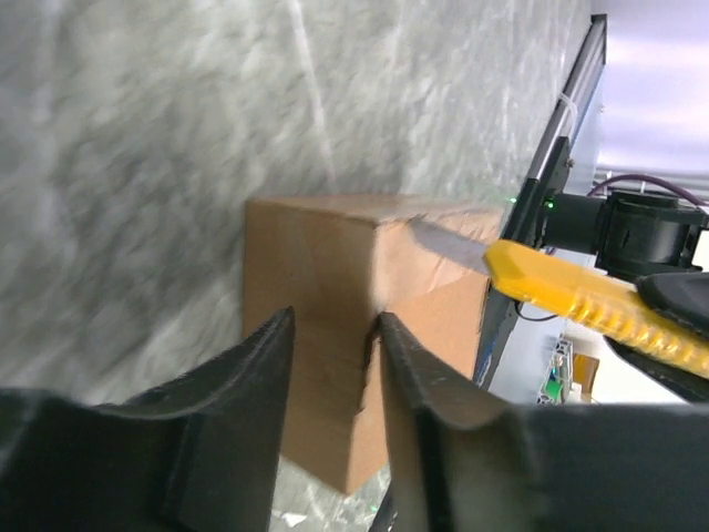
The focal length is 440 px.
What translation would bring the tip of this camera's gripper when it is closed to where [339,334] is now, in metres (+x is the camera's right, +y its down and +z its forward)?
(0.001, 0.004, -0.005)

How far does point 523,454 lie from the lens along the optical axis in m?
0.03

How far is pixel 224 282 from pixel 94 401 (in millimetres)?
57

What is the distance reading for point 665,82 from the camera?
1.967 feet

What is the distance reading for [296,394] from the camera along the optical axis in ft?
0.54

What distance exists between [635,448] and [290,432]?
0.505 feet

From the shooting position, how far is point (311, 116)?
0.597 ft

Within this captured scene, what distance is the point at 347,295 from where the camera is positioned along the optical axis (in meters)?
0.14

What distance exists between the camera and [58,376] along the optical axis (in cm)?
12.4

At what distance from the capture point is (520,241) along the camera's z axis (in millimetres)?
454

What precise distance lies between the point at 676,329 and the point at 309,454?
0.422 feet

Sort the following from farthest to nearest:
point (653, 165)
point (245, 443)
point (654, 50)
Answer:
point (653, 165) > point (654, 50) > point (245, 443)

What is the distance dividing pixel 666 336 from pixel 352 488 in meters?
0.11

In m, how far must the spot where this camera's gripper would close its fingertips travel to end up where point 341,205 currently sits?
0.04

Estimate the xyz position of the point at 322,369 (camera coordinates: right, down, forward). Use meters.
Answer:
(-0.011, 0.035, 0.152)

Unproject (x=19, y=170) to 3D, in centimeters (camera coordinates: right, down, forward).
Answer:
(-8.3, -2.4, 10.6)

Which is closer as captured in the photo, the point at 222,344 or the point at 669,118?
the point at 222,344

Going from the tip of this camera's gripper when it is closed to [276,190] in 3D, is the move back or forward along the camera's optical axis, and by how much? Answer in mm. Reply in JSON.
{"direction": "forward", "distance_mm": 27}

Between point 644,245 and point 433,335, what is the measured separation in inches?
13.13

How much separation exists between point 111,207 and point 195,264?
3.5 centimetres

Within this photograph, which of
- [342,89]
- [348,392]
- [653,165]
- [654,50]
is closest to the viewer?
[348,392]

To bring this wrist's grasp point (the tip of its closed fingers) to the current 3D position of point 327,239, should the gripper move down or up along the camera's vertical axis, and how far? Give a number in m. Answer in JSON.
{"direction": "up", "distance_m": 0.027}

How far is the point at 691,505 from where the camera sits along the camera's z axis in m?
0.03

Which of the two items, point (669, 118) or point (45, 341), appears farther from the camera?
point (669, 118)

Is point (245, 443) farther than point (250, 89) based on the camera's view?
No

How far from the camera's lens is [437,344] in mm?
188

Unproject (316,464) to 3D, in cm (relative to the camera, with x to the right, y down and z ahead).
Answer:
(-1.4, 7.5, 16.5)
